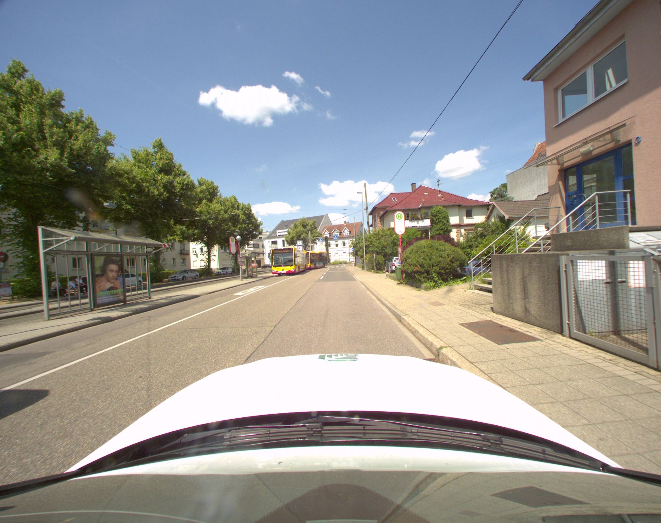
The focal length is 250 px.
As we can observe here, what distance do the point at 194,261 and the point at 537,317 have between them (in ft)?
221

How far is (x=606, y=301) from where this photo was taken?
3.56 m

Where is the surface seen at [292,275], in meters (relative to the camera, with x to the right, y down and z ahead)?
(-4.50, 1.64, 26.26)

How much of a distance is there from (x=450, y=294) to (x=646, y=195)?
5.05 m

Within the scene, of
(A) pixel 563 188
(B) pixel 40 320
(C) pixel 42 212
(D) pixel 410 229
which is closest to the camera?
(B) pixel 40 320

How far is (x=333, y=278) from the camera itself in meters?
19.6

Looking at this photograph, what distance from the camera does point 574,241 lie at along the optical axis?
4934 mm

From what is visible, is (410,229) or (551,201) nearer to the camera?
(551,201)

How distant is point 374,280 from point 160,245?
11562 mm

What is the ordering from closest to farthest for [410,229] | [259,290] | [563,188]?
[563,188]
[259,290]
[410,229]

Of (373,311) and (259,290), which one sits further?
(259,290)

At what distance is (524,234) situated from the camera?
1093 inches

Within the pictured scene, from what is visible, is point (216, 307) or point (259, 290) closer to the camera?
point (216, 307)

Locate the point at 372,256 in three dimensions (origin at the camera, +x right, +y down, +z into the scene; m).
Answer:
(3.73, -0.31, 24.42)

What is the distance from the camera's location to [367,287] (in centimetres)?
1269

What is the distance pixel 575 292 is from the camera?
372 centimetres

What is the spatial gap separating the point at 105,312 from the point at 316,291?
776 cm

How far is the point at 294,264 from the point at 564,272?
77.8ft

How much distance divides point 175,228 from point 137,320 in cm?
3078

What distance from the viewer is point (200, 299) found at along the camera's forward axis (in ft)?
36.1

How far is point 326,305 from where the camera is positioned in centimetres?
817

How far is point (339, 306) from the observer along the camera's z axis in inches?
321

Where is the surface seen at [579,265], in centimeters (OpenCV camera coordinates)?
(362, 8, 367)
